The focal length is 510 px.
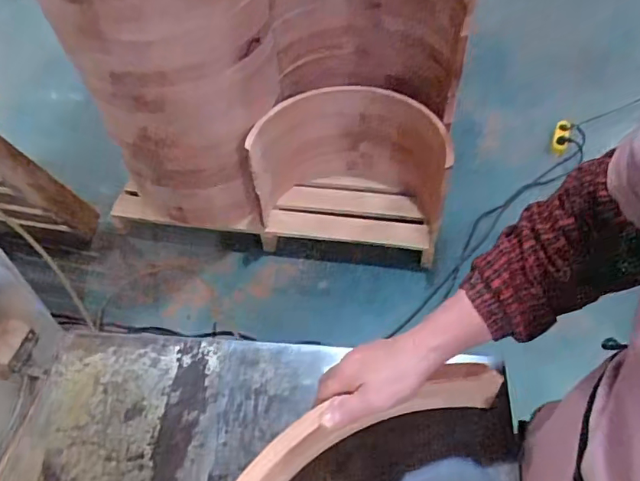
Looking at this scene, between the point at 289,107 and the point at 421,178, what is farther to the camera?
the point at 421,178

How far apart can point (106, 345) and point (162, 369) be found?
3.45 inches

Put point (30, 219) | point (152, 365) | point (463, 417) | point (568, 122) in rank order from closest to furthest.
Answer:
point (463, 417)
point (152, 365)
point (30, 219)
point (568, 122)

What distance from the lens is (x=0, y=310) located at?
1.24 metres

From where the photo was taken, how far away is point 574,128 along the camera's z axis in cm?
216.0

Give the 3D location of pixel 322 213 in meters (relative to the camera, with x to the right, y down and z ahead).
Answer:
(0.009, -0.095, 1.765)

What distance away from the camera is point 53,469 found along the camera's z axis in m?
0.58

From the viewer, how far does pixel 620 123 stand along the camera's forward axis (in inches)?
89.37

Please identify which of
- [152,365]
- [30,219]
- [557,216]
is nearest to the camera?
[557,216]

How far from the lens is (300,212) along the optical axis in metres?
1.76

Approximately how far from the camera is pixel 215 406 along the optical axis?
60.4 cm

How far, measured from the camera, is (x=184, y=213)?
65.87 inches

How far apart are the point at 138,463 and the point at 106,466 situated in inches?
1.42

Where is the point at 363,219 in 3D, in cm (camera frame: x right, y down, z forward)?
(15.1, -7.3, 174.5)

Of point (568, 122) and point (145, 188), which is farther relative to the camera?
point (568, 122)

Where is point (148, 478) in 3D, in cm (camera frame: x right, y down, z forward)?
(-18.8, 26.2, 56.2)

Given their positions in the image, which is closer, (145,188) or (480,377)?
(480,377)

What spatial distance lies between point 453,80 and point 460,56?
0.295 ft

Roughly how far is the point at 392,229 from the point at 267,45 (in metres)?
0.71

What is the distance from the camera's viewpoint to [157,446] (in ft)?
1.92

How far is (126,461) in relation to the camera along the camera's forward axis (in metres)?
0.57

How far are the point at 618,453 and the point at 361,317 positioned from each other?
1.41m

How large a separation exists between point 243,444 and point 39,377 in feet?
3.32
